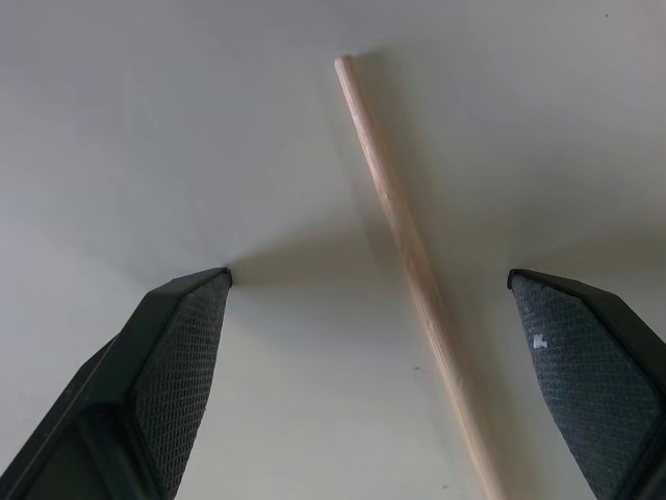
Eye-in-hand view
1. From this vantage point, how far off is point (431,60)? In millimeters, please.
92 mm
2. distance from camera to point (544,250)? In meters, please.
0.102 m
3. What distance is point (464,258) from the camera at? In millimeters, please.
102 mm
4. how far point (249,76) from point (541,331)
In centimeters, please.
8.5 cm
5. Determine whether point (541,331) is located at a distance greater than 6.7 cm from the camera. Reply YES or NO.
YES
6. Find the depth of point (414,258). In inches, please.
4.0 in
